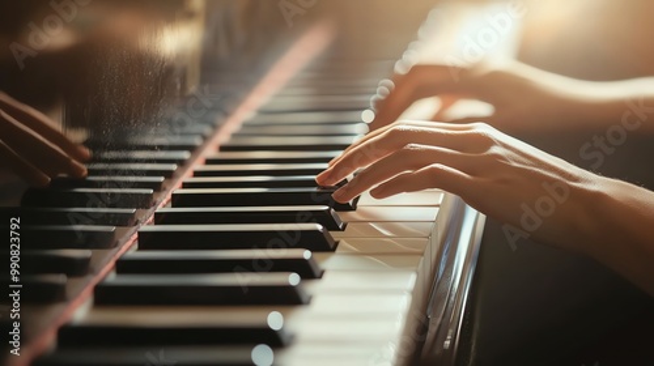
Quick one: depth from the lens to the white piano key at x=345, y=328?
Estimated at 21.1 in.
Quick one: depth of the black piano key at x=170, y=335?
Estimated at 21.0 in.
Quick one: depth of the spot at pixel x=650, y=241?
Estimated at 26.8 in.
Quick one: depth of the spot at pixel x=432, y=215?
Estimated at 26.9 in.
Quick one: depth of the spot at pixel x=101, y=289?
Estimated at 22.3 in.
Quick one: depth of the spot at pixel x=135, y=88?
Estimated at 26.5 in.
